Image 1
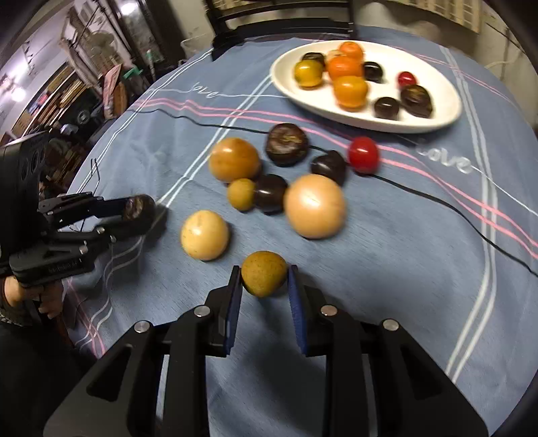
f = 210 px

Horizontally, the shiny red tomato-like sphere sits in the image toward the right.
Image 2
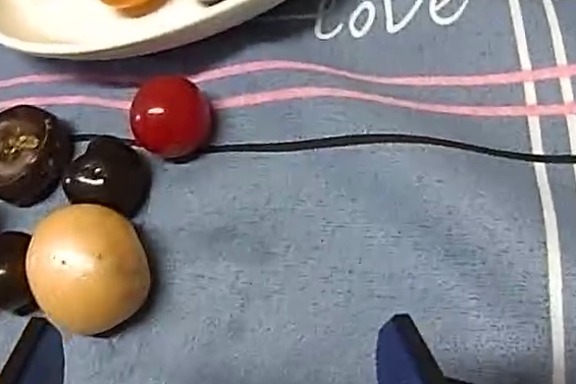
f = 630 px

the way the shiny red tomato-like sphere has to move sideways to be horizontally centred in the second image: right.
